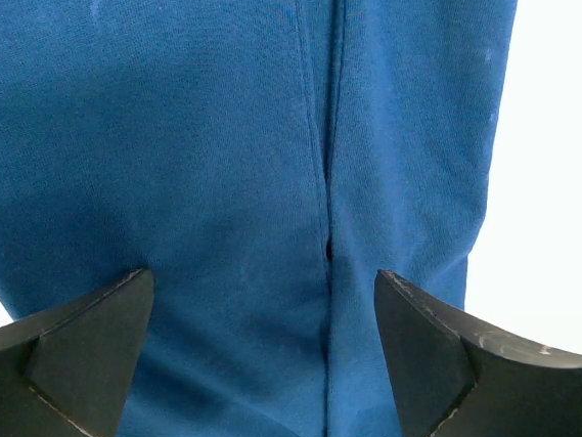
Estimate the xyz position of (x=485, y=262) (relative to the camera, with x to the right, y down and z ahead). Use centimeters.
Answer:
(10.8, 2.5, 22.6)

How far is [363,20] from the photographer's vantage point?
0.437ft

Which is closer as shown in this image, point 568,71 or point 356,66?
point 356,66

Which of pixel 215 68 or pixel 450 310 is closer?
pixel 450 310

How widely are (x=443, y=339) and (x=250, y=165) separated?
82mm

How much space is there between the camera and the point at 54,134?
11.6 centimetres

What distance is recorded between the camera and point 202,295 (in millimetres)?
151

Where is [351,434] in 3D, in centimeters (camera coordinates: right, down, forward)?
(3.3, 11.7, 21.3)

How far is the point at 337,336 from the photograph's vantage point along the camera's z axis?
17.9cm

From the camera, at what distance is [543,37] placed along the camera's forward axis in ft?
0.62

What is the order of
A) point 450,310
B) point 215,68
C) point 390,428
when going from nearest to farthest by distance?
point 450,310 < point 215,68 < point 390,428

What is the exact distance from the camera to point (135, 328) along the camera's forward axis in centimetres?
13.1

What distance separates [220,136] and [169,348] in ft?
0.28

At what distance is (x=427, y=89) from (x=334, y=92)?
0.04 meters

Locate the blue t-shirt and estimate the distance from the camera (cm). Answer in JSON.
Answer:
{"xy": [211, 137], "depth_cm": 13.0}

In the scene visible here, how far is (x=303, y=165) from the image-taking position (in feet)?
0.47

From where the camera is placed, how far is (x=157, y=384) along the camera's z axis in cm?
15.8

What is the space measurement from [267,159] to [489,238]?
0.14m
